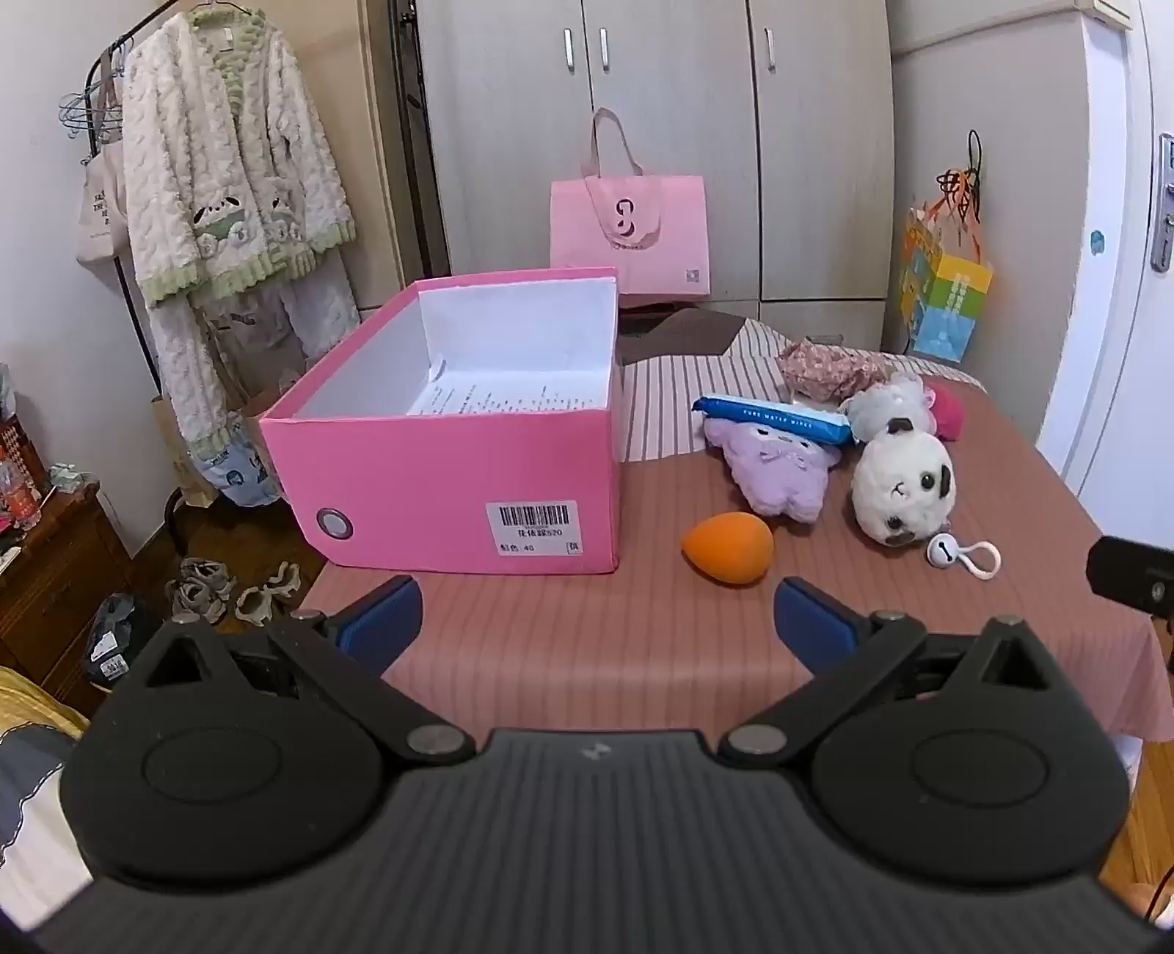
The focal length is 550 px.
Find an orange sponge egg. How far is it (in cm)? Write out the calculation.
Position in the image: (728, 547)
Edges: (681, 548), (774, 548)
Apparent span = 774 - 681 = 93 px
Real span ≈ 5.3 cm
Depth = focal length * real span / apparent span = 550 * 5.3 / 93 = 31.3 cm
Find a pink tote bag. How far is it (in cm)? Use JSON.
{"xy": [630, 231], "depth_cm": 101.2}
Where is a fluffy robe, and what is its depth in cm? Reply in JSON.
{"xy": [227, 197], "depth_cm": 79.0}
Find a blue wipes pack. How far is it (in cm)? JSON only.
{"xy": [777, 418], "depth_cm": 37.6}
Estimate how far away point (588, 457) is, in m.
0.27
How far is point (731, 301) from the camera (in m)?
1.20
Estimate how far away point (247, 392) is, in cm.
142.2
